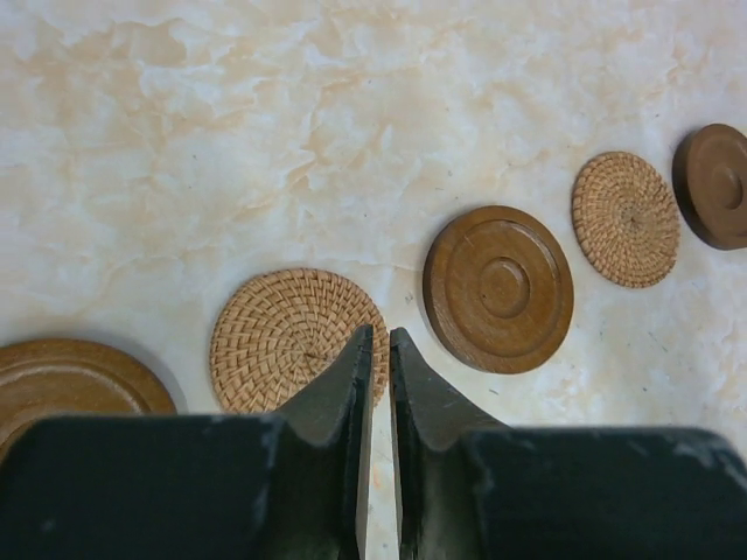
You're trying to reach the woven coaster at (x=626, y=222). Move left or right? right
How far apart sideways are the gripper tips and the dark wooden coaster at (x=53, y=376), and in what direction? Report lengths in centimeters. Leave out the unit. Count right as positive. -14.8
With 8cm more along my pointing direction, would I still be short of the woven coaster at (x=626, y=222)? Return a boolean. True
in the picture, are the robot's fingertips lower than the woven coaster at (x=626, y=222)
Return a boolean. True
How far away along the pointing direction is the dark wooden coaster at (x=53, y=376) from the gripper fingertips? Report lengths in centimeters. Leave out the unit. 1.5
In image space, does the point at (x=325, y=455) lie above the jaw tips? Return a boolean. False
